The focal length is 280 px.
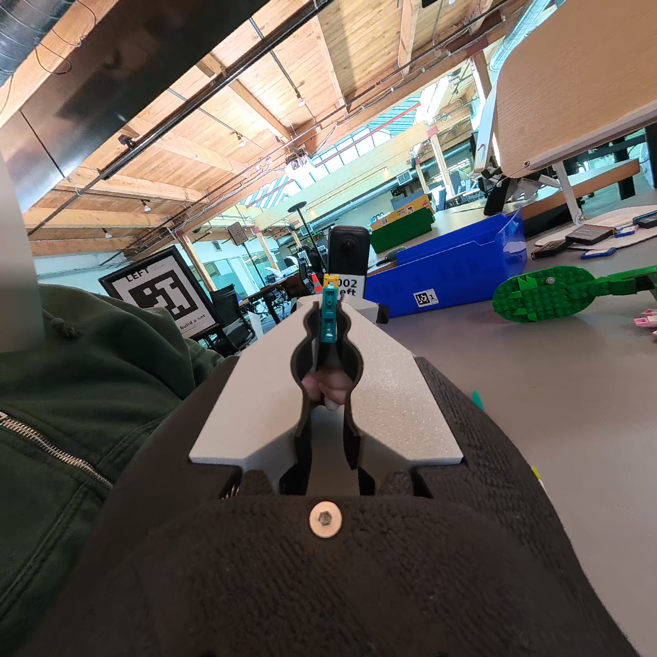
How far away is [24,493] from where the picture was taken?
189 millimetres

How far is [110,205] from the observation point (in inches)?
193.78

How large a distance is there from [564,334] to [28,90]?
351.1 centimetres

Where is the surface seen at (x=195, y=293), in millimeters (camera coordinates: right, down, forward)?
(-456, -119, 946)

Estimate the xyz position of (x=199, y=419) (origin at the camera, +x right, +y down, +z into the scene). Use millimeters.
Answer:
(-34, 24, 74)

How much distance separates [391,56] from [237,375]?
696.9 cm

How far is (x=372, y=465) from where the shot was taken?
0.234 ft

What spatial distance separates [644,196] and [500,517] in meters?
0.88

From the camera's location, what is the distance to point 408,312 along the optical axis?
55.5 centimetres

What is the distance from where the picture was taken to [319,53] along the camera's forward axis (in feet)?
13.09

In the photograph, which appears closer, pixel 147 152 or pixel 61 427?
pixel 61 427

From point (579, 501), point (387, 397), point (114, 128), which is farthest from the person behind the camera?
point (114, 128)

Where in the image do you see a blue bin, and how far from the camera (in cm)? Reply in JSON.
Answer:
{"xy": [448, 273], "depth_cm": 46.4}

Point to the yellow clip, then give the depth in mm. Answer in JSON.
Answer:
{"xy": [330, 281], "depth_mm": 153}

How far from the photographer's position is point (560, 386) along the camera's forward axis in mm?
233

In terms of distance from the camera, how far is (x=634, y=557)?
126 mm

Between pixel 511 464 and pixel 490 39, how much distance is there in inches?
285.56

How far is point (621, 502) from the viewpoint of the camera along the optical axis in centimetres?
14.6

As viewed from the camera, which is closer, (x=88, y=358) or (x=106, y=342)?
(x=88, y=358)
